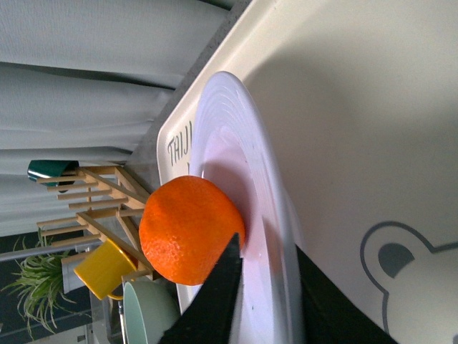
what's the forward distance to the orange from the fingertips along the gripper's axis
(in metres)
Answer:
approximately 0.05 m
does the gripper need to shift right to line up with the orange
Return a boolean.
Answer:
false
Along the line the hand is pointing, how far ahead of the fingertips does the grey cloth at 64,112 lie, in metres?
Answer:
approximately 0.24 m
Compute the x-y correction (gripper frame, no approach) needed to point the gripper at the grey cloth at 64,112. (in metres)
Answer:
left by 0.20 m, down by 0.03 m
